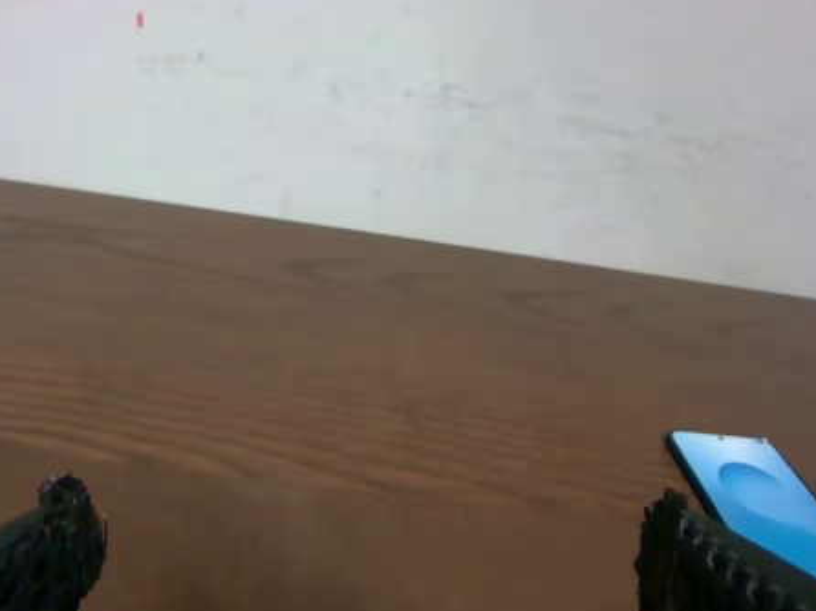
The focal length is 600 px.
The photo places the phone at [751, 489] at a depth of 36.0 cm.
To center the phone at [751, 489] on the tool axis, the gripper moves 23.2 cm right and 17.7 cm down.
